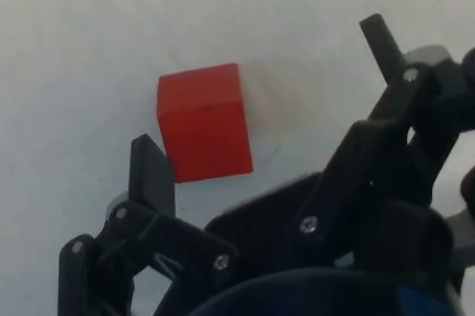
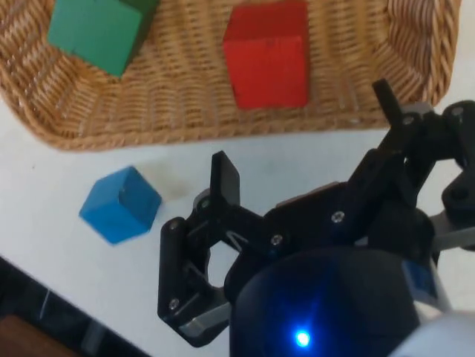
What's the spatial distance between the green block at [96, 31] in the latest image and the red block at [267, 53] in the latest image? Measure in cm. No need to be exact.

The distance is about 10 centimetres.

